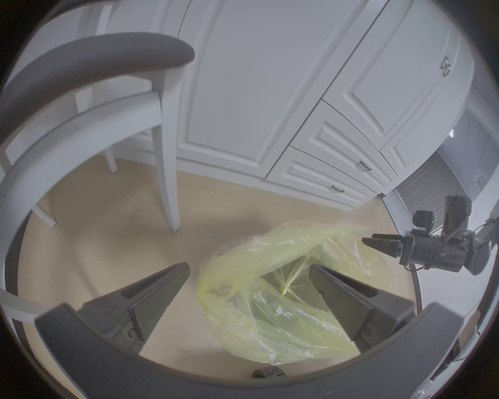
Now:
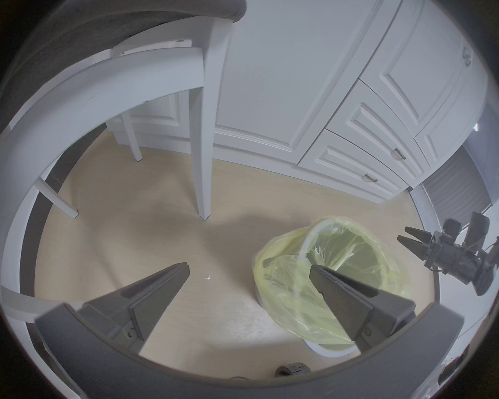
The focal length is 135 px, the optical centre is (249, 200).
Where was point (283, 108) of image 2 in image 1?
[249, 127]
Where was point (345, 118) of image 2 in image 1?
[308, 136]
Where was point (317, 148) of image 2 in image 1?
[282, 163]
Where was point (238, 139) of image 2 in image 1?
[208, 155]
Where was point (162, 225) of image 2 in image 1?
[135, 237]
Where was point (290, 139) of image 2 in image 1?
[257, 155]
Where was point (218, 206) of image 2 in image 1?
[188, 219]
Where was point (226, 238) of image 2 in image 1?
[195, 249]
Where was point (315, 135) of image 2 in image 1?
[280, 152]
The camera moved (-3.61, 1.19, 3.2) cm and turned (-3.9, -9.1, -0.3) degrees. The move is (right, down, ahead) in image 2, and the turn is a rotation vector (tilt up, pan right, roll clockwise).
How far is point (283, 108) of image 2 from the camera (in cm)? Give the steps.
Same point in image 1: (249, 127)
Lens distortion: too large to triangulate
Depth ~ 32.9 cm
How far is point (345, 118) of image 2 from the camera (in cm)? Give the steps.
Same point in image 1: (308, 136)
Lens distortion: too large to triangulate
Depth ~ 31.6 cm
